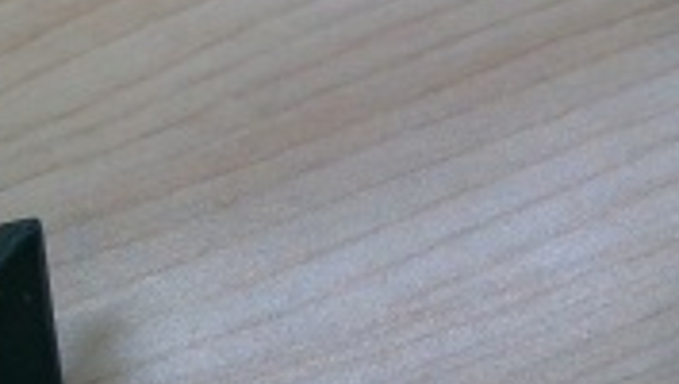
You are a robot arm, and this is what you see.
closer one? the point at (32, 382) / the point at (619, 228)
The point at (32, 382)
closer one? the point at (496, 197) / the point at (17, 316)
The point at (17, 316)
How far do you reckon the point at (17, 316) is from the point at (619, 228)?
Approx. 7.3 cm
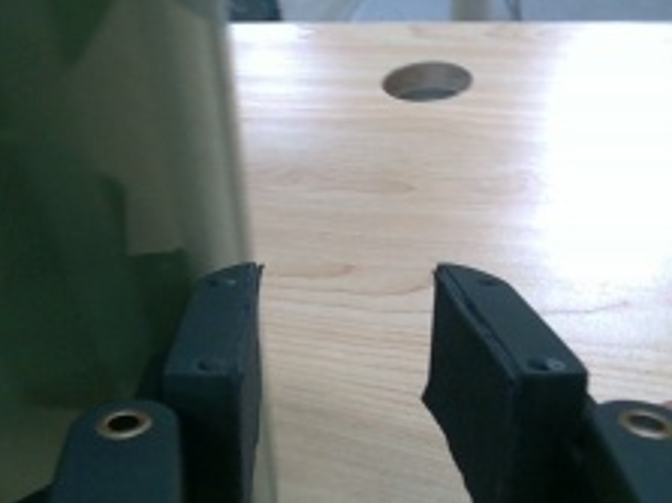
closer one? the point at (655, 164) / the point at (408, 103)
The point at (655, 164)
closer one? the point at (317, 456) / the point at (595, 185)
The point at (317, 456)
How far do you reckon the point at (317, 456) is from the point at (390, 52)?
Approx. 28.7 cm
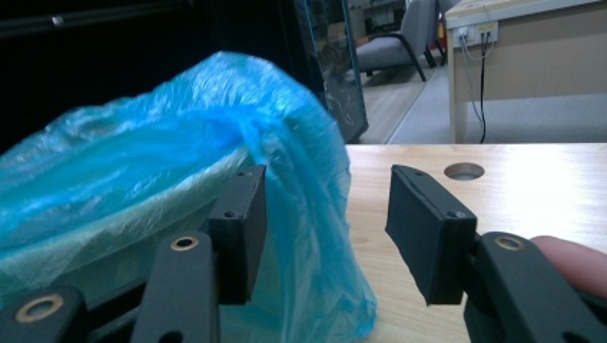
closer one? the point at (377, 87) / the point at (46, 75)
The point at (46, 75)
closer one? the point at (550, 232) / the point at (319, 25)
The point at (550, 232)
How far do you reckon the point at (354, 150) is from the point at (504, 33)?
Approx. 118.4 cm
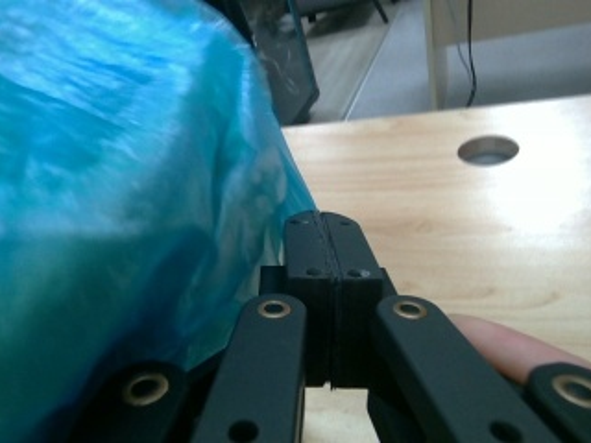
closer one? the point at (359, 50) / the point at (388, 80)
The point at (388, 80)
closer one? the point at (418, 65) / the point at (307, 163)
The point at (307, 163)
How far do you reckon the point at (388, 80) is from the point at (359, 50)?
Approx. 63.6 cm
